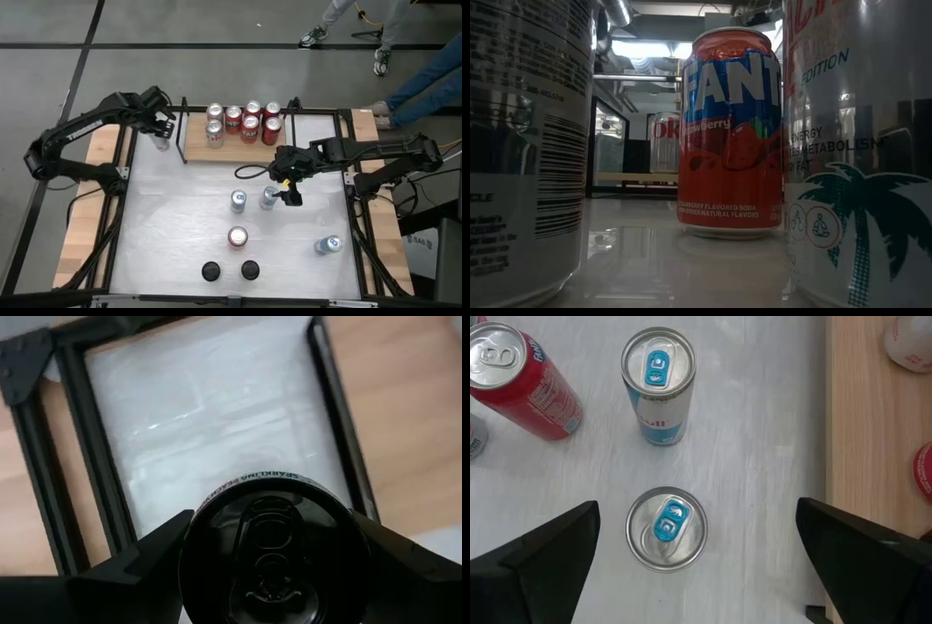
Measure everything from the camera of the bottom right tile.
(1) Side offset from my fingertips to the slim silver can at (665, 528)?
Solution: 0.015 m left
(2) If we only count the gripper's forward direction, how far is the slim silver can at (665, 528) from the fingertips?
Solution: ~0.051 m
